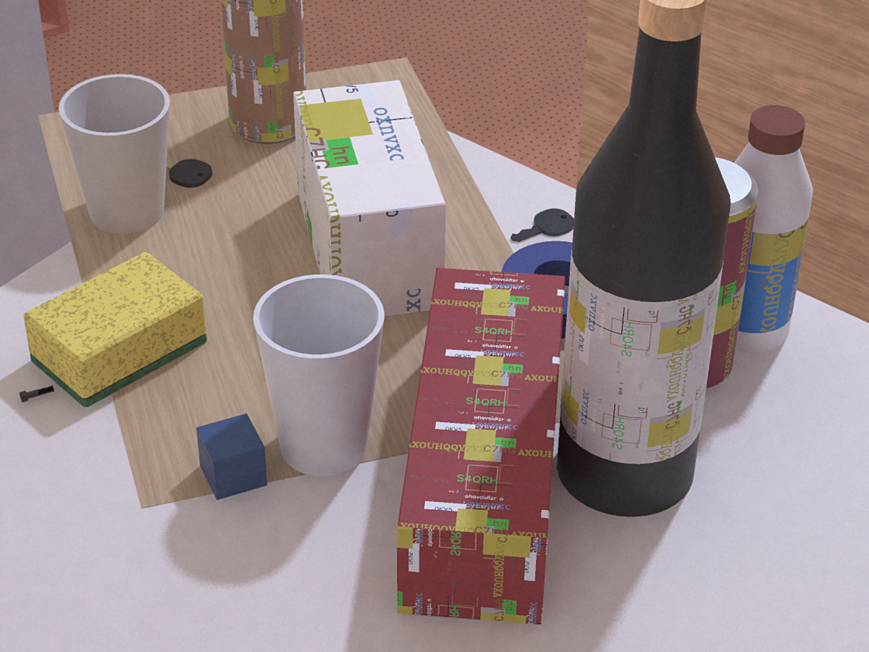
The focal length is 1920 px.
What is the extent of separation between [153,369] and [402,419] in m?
0.150

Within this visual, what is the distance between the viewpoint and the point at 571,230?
1.227 metres

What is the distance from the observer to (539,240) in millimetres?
1220

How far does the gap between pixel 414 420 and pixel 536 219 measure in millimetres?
273

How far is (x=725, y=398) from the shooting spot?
110.8 centimetres

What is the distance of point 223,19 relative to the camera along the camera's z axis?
124.9 centimetres

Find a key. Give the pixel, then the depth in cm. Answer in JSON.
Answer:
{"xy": [189, 172], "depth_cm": 126.5}

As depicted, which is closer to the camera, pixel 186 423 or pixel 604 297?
pixel 604 297

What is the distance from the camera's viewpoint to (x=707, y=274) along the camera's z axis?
3.083ft

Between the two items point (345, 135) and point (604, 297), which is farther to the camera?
point (345, 135)

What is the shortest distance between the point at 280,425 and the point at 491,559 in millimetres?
158

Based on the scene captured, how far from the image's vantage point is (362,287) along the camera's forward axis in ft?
3.378

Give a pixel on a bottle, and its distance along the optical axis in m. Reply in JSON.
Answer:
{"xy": [774, 226], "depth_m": 1.078}

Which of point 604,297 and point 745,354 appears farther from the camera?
point 745,354

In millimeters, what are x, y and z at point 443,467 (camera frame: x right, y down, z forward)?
(5, 72, 970)

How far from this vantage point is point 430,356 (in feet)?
3.396

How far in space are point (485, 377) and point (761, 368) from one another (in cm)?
19.6

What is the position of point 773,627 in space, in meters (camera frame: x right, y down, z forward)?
(0.172, 0.153, 0.976)

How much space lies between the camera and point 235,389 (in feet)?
3.637
